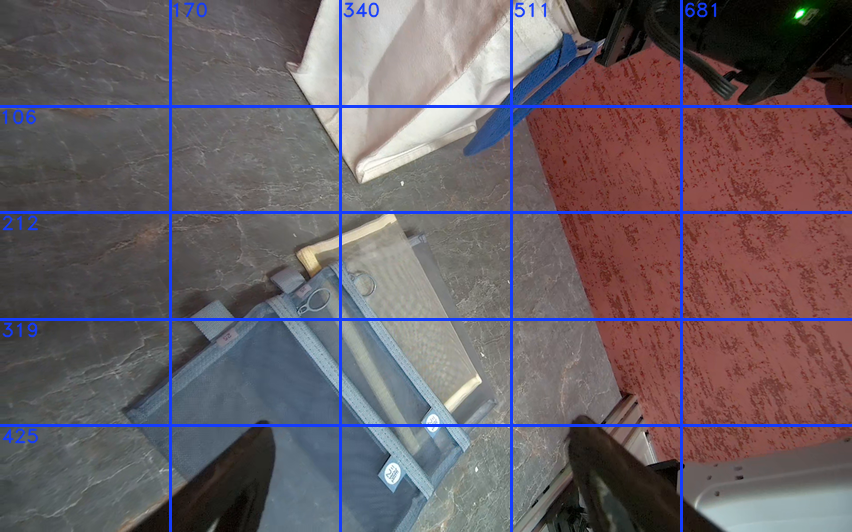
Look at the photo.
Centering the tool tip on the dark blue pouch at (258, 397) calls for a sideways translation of 13.3 cm left.
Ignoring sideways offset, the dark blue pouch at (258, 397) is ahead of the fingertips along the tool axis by 10.7 cm.
